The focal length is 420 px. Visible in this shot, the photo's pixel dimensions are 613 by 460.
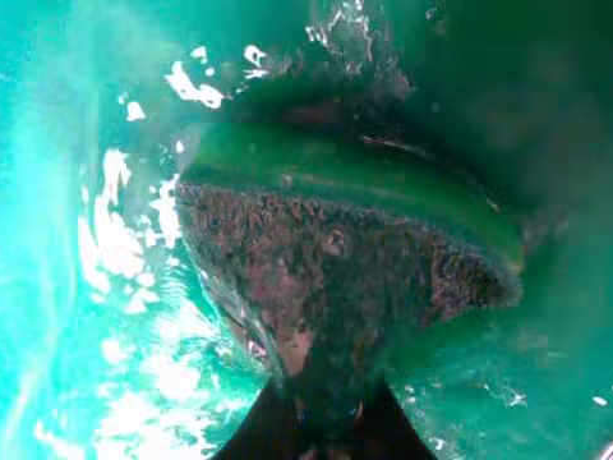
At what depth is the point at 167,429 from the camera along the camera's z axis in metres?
0.117

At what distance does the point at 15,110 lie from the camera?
0.085 meters

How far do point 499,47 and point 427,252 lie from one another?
37mm

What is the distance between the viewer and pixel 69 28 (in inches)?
3.03

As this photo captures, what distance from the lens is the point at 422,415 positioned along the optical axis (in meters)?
0.104

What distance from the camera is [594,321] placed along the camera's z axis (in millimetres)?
91

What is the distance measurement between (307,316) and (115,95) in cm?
5.6

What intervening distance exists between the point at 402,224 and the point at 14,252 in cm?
8.9

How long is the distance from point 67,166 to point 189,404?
0.220 feet

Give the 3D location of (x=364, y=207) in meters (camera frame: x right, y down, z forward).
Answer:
(0.010, -0.004, 0.073)

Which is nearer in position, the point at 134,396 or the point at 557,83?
the point at 557,83

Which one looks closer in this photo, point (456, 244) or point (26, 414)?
point (456, 244)

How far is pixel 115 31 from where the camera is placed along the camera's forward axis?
76 millimetres

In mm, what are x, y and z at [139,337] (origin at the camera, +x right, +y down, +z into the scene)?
(-41, 27, 105)

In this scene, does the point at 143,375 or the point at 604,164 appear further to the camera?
the point at 143,375

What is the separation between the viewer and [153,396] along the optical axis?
0.366 ft

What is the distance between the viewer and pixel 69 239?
0.097 metres

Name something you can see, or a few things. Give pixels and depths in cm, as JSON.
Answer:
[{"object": "sponge", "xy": [336, 256], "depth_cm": 7.5}]
